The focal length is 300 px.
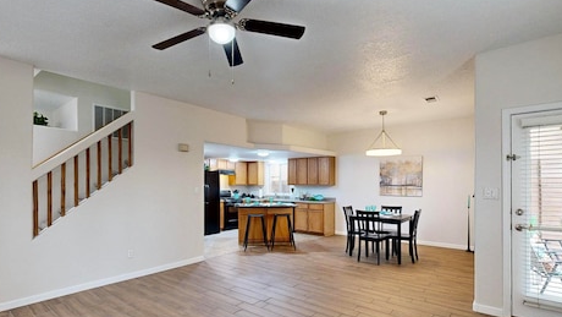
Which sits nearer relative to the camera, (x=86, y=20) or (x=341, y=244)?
(x=86, y=20)

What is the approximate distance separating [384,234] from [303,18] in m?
4.04

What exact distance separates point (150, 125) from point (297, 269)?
3.20 metres

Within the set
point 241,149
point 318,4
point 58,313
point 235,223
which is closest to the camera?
point 318,4

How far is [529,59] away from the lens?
10.7ft

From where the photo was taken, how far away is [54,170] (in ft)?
11.8

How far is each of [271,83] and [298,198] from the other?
5.15 meters

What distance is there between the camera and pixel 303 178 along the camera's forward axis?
28.5ft

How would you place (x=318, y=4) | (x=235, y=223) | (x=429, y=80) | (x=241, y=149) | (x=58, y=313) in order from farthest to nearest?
(x=235, y=223) > (x=241, y=149) > (x=429, y=80) > (x=58, y=313) > (x=318, y=4)

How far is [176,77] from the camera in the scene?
3.87 meters

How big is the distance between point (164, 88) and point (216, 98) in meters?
0.84

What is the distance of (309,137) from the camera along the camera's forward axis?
794 cm

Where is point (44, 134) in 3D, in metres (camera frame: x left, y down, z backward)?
(3.19, -0.33, -3.83)

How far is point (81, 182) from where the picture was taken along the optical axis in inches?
151

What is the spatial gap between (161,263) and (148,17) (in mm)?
3525

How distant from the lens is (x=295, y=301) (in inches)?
133

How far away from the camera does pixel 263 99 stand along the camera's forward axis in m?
4.98

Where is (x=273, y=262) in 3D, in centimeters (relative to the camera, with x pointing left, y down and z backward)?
(16, 181, -511)

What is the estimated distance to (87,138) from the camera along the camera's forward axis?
3.83m

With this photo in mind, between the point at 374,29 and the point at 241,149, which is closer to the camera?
the point at 374,29

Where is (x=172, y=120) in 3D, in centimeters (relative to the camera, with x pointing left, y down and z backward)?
(179, -60, -485)

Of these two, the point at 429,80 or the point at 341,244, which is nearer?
the point at 429,80

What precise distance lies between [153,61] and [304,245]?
485cm
